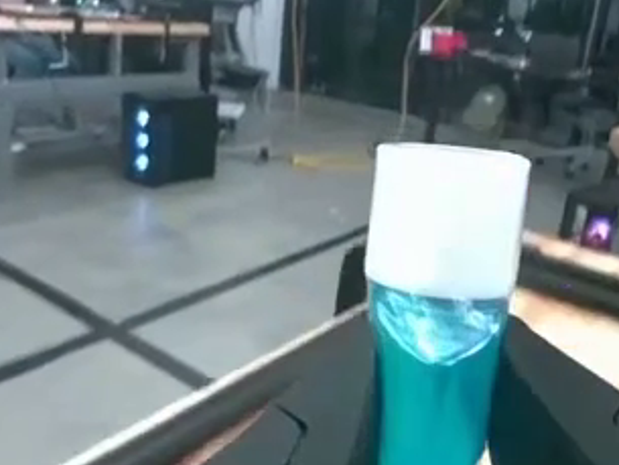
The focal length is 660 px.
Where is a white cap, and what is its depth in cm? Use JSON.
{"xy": [443, 246], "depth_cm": 8.8}
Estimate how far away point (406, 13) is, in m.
5.353
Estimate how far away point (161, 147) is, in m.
3.677
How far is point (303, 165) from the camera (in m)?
4.458
